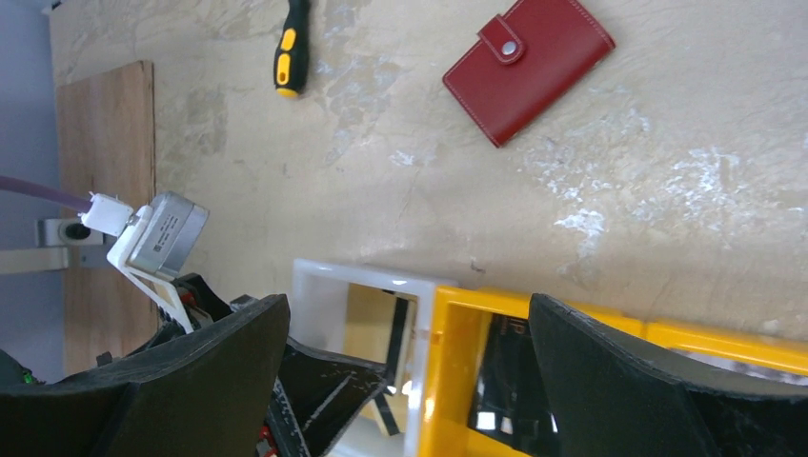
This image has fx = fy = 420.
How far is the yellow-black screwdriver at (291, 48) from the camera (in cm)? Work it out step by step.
Actual span ≈ 2.9 cm
Endpoints: (277, 48), (308, 49)
Span in pixels = √((308 − 277)² + (49 − 48)²) = 31 px
Depth = focal length × actual span / span in pixels = 420 × 2.9 / 31 = 39.3 cm
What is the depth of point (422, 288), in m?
0.32
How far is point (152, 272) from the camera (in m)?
0.21
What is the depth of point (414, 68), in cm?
36.0
